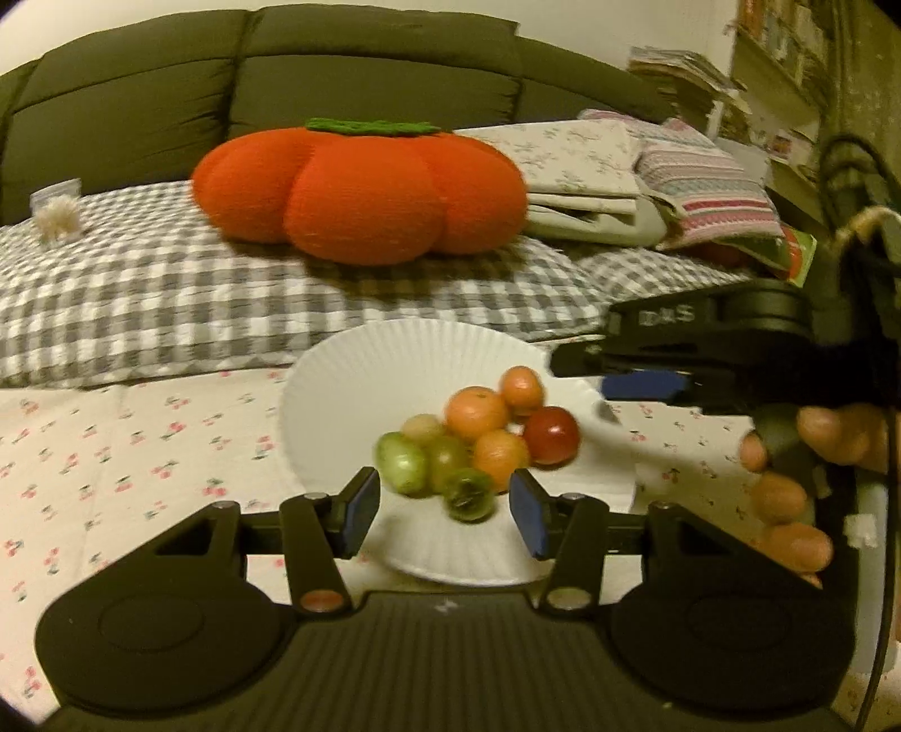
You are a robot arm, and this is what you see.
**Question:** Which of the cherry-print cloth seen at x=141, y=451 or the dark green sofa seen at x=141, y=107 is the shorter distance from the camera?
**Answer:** Closer: the cherry-print cloth

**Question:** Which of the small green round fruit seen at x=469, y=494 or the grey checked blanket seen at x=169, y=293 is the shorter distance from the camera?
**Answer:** Closer: the small green round fruit

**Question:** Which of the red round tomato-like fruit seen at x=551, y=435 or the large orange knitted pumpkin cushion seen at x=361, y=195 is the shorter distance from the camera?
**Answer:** Closer: the red round tomato-like fruit

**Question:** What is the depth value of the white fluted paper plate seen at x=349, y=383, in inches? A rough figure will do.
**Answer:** Looks like 10 in.

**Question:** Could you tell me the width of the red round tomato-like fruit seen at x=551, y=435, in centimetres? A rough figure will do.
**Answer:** Best guess: 3 cm.

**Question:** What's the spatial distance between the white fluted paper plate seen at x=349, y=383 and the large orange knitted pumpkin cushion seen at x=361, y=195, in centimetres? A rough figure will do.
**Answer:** That's roughly 14 cm.

